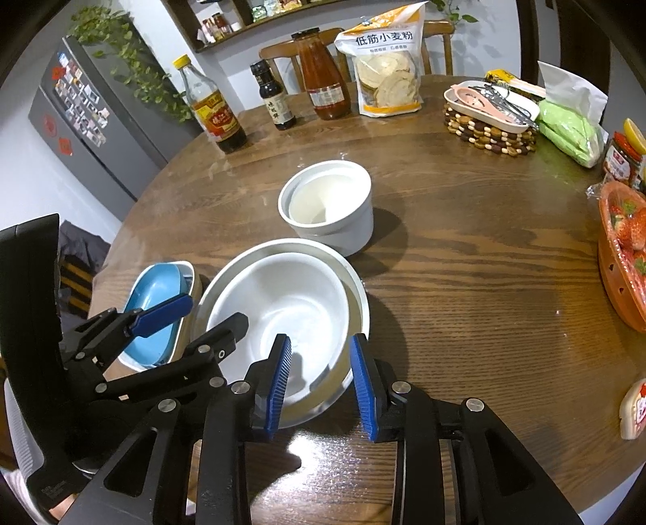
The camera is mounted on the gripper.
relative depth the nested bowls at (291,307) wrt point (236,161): -20.6 cm
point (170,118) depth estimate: 100.7 cm
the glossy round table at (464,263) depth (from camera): 19.9 cm
